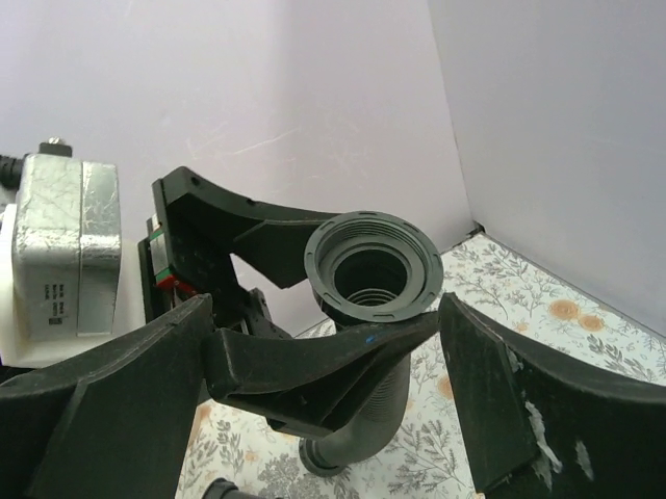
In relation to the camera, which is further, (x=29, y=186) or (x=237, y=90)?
(x=237, y=90)

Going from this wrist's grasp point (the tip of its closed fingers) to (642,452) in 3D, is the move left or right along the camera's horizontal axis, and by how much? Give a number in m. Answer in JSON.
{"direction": "right", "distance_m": 0.043}

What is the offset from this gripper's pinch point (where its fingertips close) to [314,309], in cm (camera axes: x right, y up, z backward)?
(-3.4, -8.5, -62.2)

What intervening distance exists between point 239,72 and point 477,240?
497 mm

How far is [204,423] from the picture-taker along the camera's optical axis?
648 millimetres

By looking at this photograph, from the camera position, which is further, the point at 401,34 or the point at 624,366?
the point at 401,34

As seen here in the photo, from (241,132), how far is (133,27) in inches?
7.12

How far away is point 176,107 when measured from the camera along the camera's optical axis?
0.552 meters

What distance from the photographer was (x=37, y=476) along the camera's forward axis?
0.063 metres

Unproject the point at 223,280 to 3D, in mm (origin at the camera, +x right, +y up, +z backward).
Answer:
(-51, -12, -189)

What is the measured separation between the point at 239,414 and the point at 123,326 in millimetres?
559

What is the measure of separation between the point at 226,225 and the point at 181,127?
0.439m

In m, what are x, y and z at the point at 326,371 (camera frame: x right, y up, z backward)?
(-0.003, -0.044, -0.154)

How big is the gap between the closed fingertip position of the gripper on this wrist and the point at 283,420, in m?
0.051

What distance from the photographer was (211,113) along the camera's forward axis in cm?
57.2

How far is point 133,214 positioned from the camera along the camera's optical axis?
1.945ft

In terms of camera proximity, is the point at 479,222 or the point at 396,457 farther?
the point at 479,222

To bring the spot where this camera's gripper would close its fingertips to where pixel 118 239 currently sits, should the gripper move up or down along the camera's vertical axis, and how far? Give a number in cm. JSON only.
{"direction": "up", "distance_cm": 2.3}

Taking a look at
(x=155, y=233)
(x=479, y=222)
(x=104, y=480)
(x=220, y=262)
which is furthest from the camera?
(x=479, y=222)

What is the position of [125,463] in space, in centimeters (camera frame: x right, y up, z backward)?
(-4.3, -4.4, -8.4)

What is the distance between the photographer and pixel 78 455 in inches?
2.70

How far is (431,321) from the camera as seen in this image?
0.188 metres

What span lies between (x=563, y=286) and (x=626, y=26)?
13.82 inches

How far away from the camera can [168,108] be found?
549mm

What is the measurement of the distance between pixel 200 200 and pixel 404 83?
568 mm

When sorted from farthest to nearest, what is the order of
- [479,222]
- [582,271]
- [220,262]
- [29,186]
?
[479,222] → [582,271] → [220,262] → [29,186]

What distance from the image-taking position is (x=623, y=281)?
552mm
